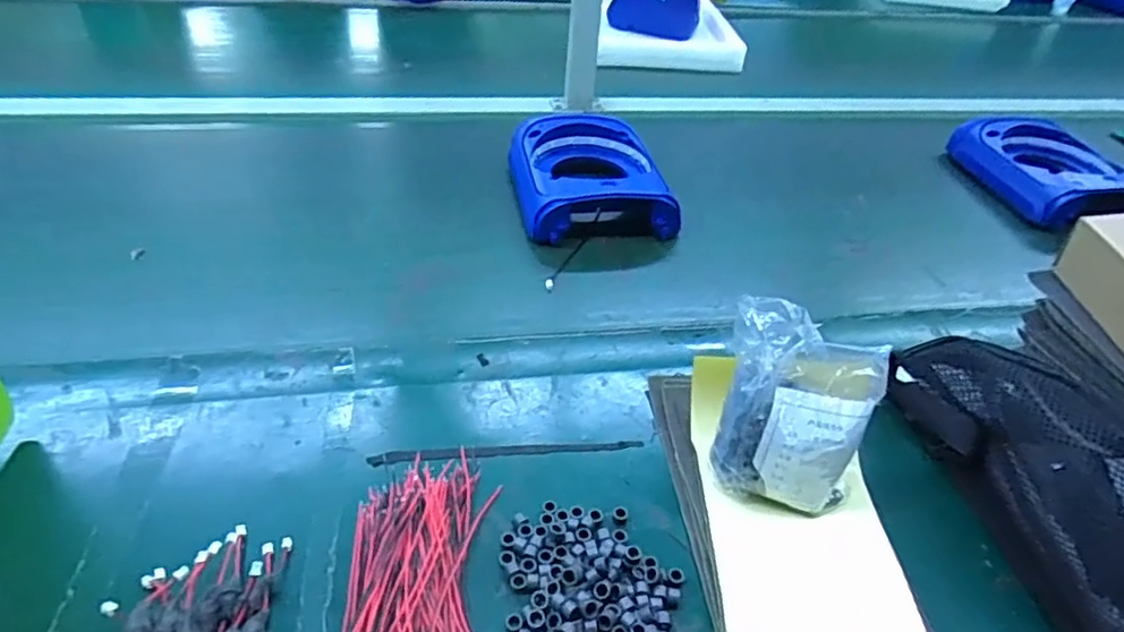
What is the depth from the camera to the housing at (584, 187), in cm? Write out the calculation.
Opposite edges: (515, 200), (677, 200)
Physical size across the view ≈ 19.6 cm
Apparent size = 677 − 515 = 162 px
Focal length ≈ 650 px
Depth = focal length × physical size ÷ apparent size = 650 × 19.6 ÷ 162 = 78.6 cm
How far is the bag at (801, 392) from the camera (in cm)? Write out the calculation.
Opposite edges: (794, 303), (739, 494)
Physical size across the view ≈ 13.5 cm
Apparent size = √((794 − 739)² + (494 − 303)²) = 199 px
Depth = focal length × physical size ÷ apparent size = 650 × 13.5 ÷ 199 = 44.1 cm
